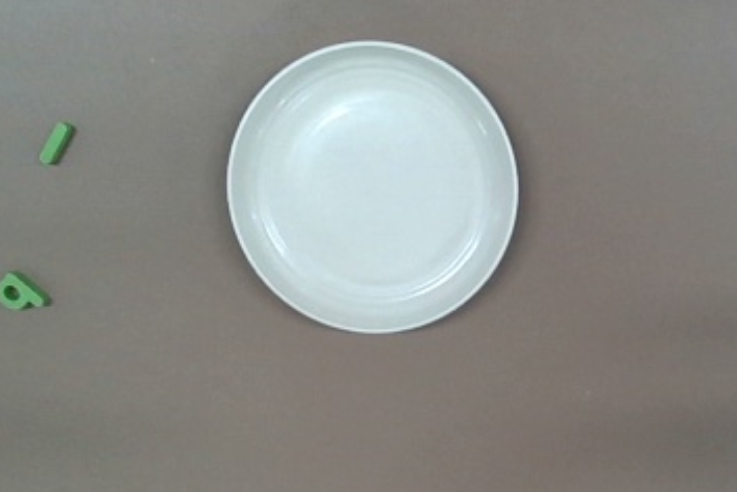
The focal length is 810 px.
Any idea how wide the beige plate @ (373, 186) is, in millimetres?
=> It measures about 201 millimetres.
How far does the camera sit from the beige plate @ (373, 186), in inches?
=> It's roughly 22.5 inches from the lens.
